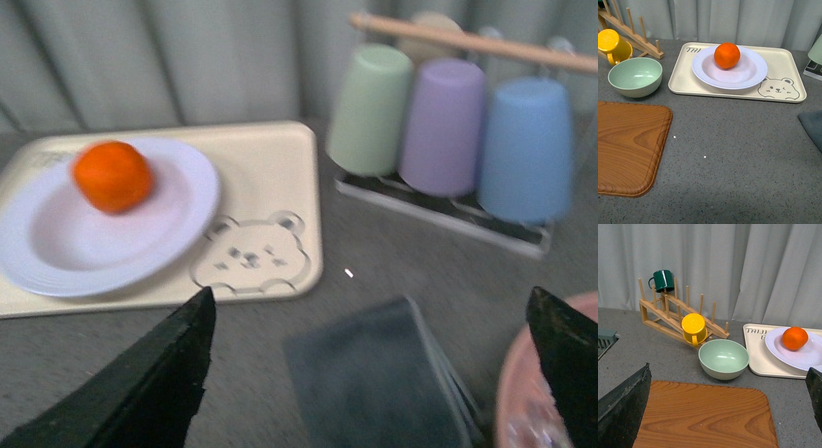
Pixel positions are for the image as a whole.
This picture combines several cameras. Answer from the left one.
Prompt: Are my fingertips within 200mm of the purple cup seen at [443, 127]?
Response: no

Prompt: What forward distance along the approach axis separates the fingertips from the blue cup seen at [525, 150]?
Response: 231mm

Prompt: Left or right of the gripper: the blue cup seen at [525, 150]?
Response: right

